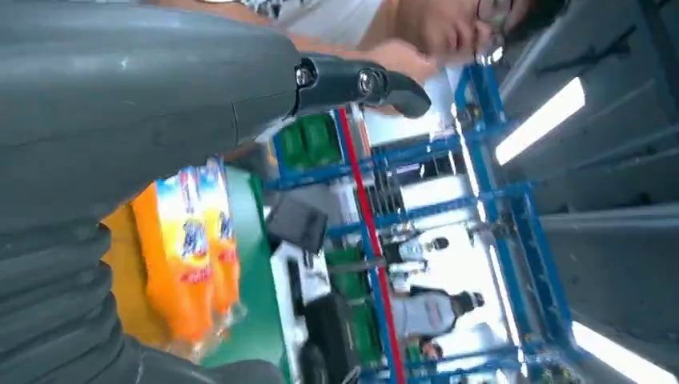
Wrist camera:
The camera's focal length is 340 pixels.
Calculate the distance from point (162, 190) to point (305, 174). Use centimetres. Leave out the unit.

216

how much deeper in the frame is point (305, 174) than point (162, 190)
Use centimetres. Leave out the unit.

215

